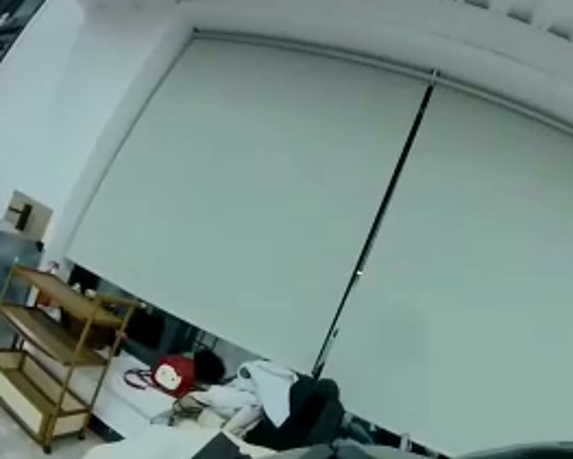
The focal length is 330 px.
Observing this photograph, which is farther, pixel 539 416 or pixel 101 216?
pixel 101 216

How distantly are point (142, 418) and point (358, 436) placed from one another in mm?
1076

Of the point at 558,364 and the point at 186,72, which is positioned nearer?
the point at 558,364

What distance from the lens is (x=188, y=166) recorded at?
76.56 inches

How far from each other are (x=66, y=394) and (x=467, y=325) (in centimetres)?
202.2

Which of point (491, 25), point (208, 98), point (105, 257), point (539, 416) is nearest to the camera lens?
point (539, 416)

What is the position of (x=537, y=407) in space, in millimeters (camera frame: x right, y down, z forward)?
(1152, 795, 1109)

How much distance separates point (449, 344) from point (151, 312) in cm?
190.3

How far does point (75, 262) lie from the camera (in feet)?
6.383

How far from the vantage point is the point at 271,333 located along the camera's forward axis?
157.5 cm

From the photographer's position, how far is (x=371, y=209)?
1623mm

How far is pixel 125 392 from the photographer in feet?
4.668

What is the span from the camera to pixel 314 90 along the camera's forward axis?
74.80 inches

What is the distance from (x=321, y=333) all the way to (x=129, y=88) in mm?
1927

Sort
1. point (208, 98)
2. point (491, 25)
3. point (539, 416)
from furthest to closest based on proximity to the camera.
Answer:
1. point (208, 98)
2. point (491, 25)
3. point (539, 416)

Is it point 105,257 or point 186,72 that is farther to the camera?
point 186,72

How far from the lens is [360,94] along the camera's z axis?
1822 mm

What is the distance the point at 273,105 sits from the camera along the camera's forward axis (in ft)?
6.347

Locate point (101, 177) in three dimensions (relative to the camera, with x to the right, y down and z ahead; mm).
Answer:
(-1200, -364, 2056)

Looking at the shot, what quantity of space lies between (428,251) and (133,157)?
72.44 inches

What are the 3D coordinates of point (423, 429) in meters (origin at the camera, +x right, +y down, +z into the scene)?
(0.616, 0.904, 1.232)

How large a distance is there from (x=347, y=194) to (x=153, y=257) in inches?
44.17

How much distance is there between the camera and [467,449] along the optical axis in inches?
44.91
